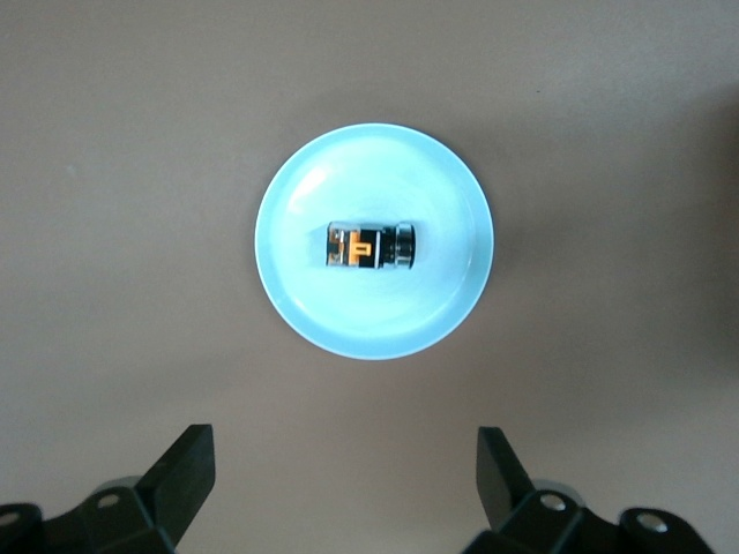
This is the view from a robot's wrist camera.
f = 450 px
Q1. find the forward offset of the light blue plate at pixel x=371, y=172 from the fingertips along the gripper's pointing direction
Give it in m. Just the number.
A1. 0.196

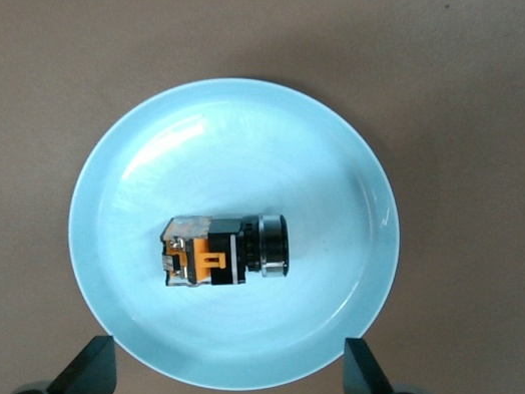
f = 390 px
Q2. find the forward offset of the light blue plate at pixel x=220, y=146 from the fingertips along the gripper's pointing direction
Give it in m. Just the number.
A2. 0.061

